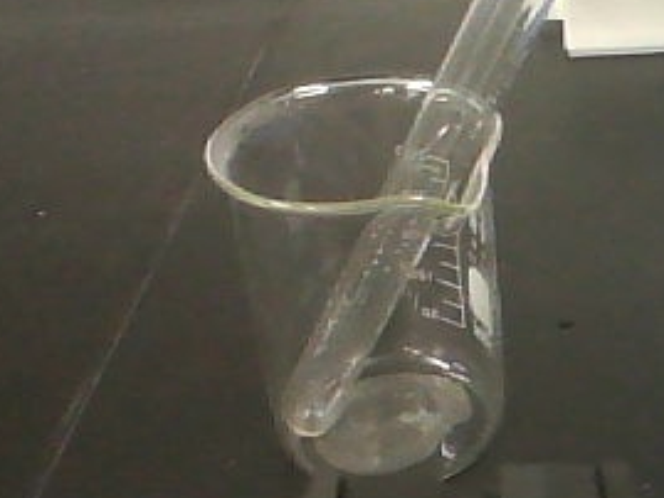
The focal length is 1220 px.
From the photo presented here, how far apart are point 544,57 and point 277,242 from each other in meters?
0.32

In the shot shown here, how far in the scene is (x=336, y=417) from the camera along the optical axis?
0.36m

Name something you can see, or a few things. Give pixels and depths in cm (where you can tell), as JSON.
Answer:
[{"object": "beaker", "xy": [369, 324]}, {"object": "test tube", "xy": [448, 151], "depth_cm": 31.4}]

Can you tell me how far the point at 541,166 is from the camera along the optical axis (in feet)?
1.62

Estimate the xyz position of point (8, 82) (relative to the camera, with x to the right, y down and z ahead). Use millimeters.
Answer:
(-163, -85, 647)

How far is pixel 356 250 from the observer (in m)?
0.30

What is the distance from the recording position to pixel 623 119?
52.1cm

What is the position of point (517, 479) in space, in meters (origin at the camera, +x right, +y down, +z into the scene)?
(0.016, 0.020, 0.104)

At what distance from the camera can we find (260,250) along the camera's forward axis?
0.31 meters

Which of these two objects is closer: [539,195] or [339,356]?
[339,356]

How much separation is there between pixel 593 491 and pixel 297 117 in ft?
0.82

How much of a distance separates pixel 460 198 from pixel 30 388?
177 mm

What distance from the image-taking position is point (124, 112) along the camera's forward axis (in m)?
0.60

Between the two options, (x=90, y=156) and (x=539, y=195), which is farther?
(x=90, y=156)

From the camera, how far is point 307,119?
345mm

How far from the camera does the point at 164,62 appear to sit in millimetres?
646

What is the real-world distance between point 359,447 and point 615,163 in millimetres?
194

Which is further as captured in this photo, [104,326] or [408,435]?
[104,326]
